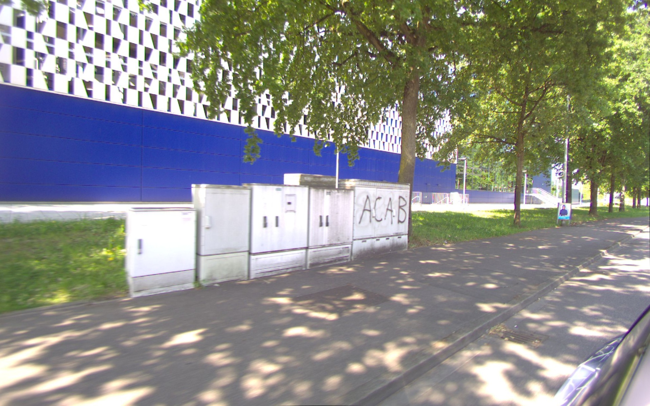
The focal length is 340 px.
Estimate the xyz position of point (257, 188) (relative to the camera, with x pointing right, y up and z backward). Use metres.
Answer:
(-1.00, 0.16, -5.31)

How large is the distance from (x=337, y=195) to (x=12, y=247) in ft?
19.7

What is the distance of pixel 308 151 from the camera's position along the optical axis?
992 inches

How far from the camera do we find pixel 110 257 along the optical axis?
13.8ft

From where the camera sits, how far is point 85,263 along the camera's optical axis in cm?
491

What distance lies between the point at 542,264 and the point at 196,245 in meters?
7.02

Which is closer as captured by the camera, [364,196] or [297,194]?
[297,194]

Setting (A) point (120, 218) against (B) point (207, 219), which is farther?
(A) point (120, 218)

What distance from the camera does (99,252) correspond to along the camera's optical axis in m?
5.45

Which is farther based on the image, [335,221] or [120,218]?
[120,218]

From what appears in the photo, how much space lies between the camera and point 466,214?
20.4 m

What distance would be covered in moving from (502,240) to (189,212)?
10147 millimetres

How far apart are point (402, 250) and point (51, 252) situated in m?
6.96

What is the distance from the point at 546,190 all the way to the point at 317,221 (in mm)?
66148

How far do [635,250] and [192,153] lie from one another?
1966 centimetres

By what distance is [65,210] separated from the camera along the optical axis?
1281cm

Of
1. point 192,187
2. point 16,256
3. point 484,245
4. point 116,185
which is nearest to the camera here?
point 16,256

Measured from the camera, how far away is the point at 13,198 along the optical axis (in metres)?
14.3

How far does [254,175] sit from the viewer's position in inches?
871

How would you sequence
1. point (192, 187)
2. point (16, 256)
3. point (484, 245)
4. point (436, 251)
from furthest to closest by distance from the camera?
point (192, 187) → point (484, 245) → point (436, 251) → point (16, 256)

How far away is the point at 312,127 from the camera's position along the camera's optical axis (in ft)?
36.2

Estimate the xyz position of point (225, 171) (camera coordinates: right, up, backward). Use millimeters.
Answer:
(-5858, 1653, -20719)

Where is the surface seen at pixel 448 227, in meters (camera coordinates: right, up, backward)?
(5.31, -1.14, -14.00)
